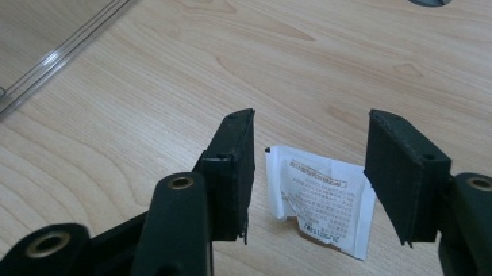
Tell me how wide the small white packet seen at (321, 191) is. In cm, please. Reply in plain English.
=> The physical width of the small white packet seen at (321, 191) comes out to 6 cm.
